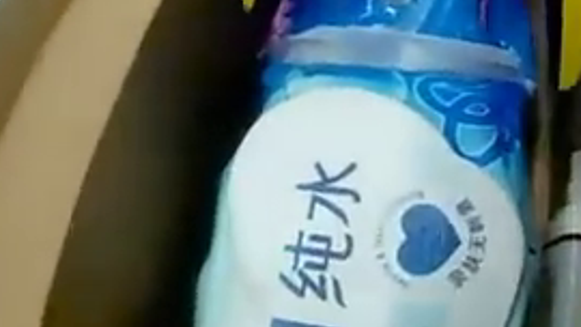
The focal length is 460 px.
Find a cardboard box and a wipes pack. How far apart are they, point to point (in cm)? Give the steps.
Cardboard box: at (50, 231), depth ≈ 8.7 cm
Wipes pack: at (366, 276), depth ≈ 9.7 cm
Gap in the image plane ≈ 7.1 cm
Depth gap = 9.7 − 8.7 = 1.0 cm
Total distance = √(gap in the image plane² + depth gap²) = √(7.1² + 1.0²) = 7.2 cm
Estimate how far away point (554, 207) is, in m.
0.16
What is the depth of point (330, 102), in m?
0.12
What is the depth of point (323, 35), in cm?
13.8
